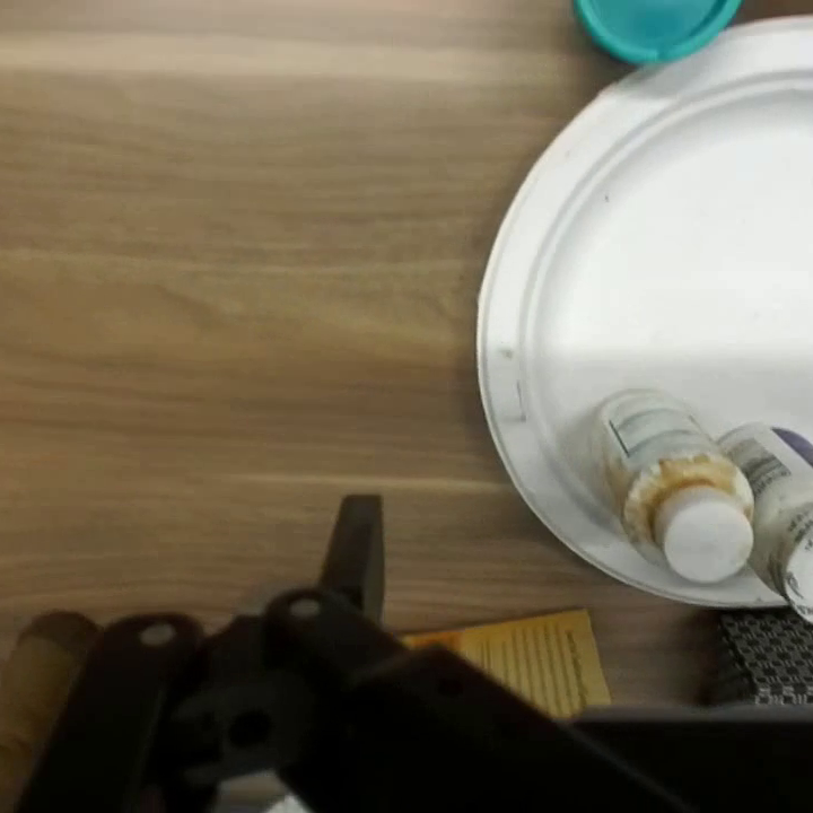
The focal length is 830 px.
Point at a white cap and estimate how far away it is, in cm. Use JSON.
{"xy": [700, 523], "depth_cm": 24.5}
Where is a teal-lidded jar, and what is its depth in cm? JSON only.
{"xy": [650, 32], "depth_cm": 24.3}
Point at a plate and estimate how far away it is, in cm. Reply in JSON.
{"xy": [795, 244], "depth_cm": 30.9}
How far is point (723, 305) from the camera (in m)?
0.317
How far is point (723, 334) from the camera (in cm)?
32.1
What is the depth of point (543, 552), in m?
0.354
